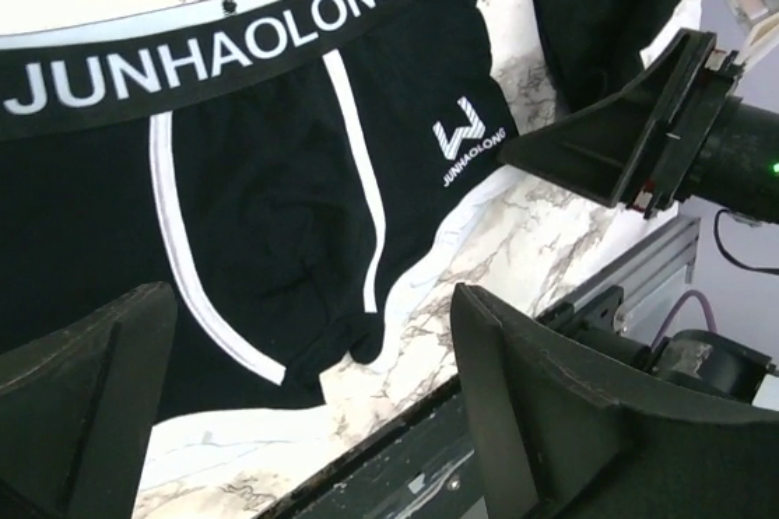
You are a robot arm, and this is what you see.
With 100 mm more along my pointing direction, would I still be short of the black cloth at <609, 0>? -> yes
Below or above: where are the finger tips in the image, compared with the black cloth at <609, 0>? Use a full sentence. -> In the image, the finger tips are below the black cloth at <609, 0>.
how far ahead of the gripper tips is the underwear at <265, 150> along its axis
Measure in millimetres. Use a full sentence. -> Projected onto the approach axis, the distance from the fingertips to the underwear at <265, 150> comes to 109 mm.
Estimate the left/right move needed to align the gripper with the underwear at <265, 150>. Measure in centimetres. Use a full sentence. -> In the left-right direction, the underwear at <265, 150> is displaced from the claw by 2.6 cm left.
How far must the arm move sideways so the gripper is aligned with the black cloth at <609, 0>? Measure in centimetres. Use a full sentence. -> I need to move sideways to line up with the black cloth at <609, 0>, and the move is 21.5 cm right.
